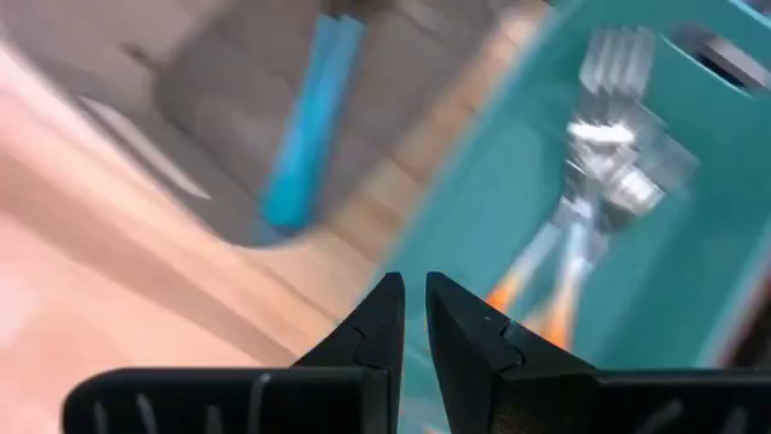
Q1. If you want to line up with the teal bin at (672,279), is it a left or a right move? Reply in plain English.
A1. To bring the tool in line with the teal bin, nudge it right.

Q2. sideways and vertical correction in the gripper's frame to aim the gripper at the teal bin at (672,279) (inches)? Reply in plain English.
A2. Aligning the claw with the teal bin at (672,279) in the gripper frame takes 5.5 in to the right and 1.8 in down.

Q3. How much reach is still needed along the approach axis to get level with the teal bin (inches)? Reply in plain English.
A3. Depth-wise, along the approach, the teal bin lies in front of the fingers by 3.3 in.

